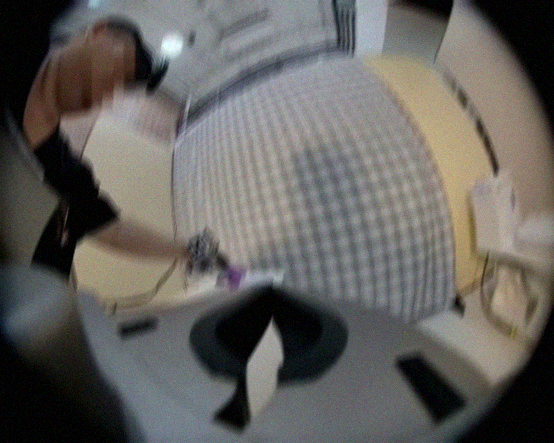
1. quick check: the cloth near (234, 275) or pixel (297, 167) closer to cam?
the cloth near (234, 275)
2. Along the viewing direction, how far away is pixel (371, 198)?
~0.512 m
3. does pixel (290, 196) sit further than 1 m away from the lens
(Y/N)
N
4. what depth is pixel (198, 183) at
~0.893 m
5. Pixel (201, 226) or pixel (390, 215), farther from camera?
pixel (201, 226)
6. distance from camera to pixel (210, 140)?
~0.858 m
